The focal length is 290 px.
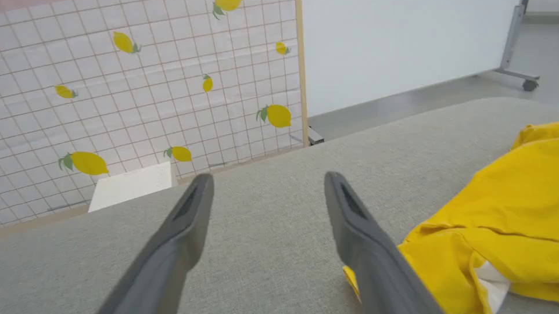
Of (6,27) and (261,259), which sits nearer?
(261,259)

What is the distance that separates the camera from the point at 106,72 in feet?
2.265

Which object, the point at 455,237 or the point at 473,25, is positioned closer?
the point at 455,237

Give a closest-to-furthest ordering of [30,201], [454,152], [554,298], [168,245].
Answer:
[168,245] → [554,298] → [454,152] → [30,201]

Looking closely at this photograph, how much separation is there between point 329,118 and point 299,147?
31.6cm

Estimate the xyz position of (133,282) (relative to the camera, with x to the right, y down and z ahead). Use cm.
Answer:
(-3.3, 2.8, 6.0)

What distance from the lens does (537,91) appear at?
1.377 meters

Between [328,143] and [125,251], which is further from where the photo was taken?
[328,143]

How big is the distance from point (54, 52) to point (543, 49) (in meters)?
2.602

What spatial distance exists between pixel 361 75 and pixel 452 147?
0.862 m

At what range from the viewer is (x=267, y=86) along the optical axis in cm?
87.3

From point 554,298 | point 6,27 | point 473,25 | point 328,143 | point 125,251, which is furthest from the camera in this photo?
point 473,25

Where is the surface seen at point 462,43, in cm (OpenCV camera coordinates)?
(81.3, -50.7, 131.8)

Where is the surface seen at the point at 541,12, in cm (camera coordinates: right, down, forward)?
(219.6, -121.4, 244.3)

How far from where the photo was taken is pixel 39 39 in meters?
0.604

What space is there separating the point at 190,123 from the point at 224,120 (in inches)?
4.03

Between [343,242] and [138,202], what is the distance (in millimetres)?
352

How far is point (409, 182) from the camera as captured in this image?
1.115 ft

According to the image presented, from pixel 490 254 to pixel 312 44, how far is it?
96.7cm

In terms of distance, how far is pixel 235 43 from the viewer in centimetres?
78.0

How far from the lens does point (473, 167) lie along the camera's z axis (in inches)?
14.05

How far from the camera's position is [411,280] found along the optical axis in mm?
66

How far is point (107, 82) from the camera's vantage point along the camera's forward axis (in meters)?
0.701
